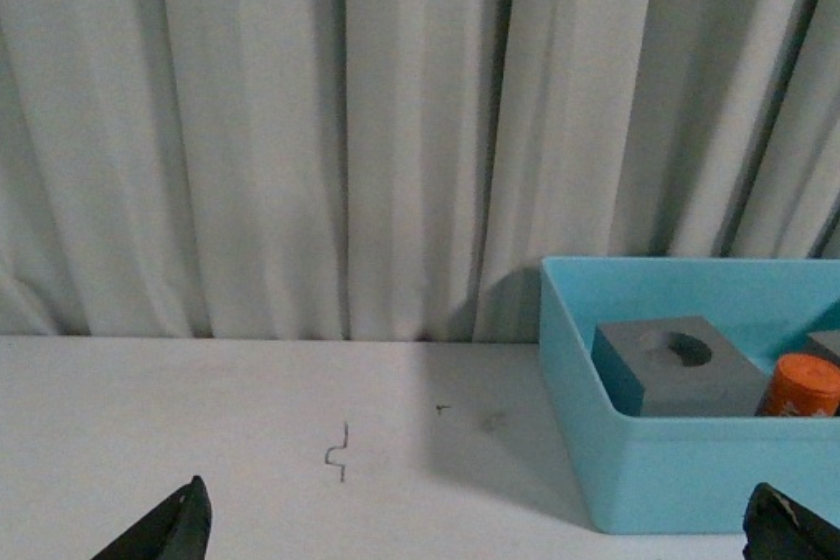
distance, fingertips to the orange cylinder @ [809, 387] - 43.9 cm
the box @ [655, 474] lateral displacement from the jaws - 14.6 cm right
remaining stroke from the jaw tips to the box @ [655, 474] - 23.4 cm
